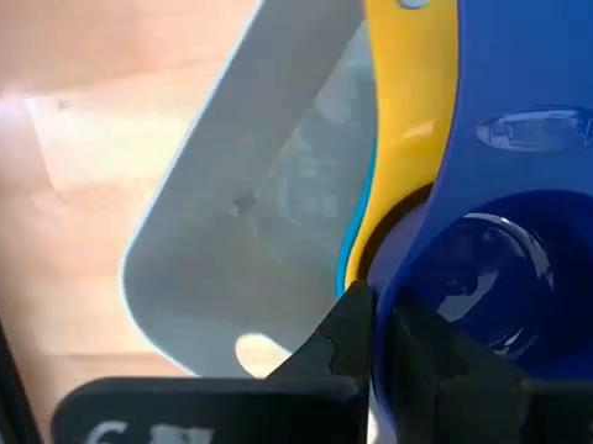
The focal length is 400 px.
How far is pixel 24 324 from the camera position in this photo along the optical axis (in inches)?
10.09

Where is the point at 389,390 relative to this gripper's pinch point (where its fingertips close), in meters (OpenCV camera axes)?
(0.000, 0.017, -0.022)

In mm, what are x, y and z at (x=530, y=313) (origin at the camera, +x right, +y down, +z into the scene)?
(79, 31, 128)

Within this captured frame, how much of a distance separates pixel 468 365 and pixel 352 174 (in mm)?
139

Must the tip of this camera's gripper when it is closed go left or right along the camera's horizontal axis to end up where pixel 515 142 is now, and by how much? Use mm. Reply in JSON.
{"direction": "right", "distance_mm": 30}

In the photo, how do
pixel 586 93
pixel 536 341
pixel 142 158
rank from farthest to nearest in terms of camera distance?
1. pixel 142 158
2. pixel 536 341
3. pixel 586 93

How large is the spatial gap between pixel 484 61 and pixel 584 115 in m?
0.027

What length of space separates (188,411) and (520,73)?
3.68 inches

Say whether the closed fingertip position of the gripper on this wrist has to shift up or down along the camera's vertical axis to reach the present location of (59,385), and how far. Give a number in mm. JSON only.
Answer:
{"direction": "down", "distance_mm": 84}

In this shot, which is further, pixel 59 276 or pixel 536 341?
pixel 59 276

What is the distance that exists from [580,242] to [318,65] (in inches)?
4.96

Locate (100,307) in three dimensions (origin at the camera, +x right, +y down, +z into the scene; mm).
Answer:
(-113, 50, 243)

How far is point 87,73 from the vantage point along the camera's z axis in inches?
7.91

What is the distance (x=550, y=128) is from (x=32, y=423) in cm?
33.8

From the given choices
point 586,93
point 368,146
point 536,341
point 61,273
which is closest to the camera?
point 586,93

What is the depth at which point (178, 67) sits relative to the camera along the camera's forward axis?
19.3cm

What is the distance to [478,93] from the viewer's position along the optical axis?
0.285 ft

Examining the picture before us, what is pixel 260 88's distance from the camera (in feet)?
0.601

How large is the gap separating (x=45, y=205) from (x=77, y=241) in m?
0.025

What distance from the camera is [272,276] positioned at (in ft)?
0.690

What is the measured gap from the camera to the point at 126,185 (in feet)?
0.709

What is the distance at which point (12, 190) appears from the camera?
0.228 m

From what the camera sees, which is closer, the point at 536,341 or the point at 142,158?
the point at 536,341

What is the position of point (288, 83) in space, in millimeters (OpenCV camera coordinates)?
(-3, -63, 182)

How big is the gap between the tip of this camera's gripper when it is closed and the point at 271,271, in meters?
0.108

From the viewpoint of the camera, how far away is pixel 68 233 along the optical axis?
23.1 centimetres

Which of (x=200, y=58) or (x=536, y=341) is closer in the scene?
(x=536, y=341)
